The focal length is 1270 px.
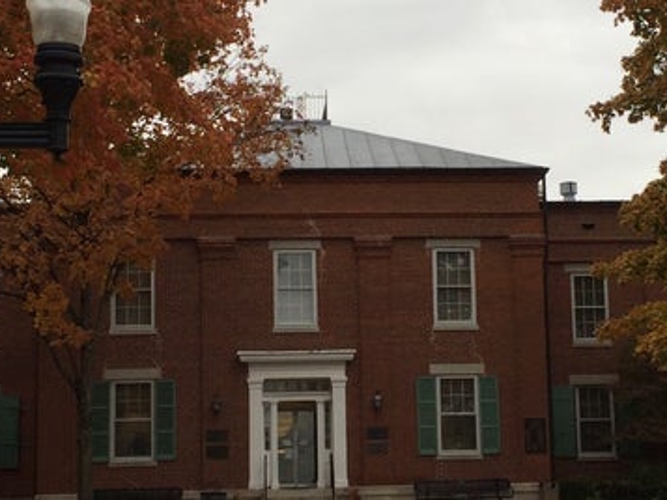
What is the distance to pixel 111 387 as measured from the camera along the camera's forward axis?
28005mm

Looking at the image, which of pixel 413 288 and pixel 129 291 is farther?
pixel 413 288

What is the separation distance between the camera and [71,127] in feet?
41.4

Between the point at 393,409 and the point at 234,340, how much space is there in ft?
12.4

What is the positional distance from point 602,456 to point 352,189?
8361 mm

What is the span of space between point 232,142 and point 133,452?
8.95 metres

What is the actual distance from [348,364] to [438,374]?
78.0 inches

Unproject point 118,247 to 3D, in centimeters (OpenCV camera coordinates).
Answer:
(-339, -4, 2023)

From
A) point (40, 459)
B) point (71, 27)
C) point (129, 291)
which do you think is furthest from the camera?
point (40, 459)

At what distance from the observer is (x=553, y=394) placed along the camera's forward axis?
2893cm

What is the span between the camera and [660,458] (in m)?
28.5

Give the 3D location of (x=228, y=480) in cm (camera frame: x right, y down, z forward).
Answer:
(-224, 495, 2741)

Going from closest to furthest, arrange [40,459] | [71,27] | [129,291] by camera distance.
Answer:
[71,27] < [129,291] < [40,459]

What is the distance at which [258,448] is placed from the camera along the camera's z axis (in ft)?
89.8

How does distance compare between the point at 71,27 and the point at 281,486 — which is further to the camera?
the point at 281,486

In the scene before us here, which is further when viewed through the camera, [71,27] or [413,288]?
[413,288]

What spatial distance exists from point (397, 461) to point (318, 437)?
5.83 feet

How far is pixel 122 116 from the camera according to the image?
1339cm

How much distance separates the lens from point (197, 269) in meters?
28.2

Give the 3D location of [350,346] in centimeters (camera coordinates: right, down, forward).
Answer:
(37, 211, 2785)

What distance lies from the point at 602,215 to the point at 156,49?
58.0 ft

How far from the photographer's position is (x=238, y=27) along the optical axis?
15.7 meters

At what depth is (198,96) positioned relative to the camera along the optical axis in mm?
21172
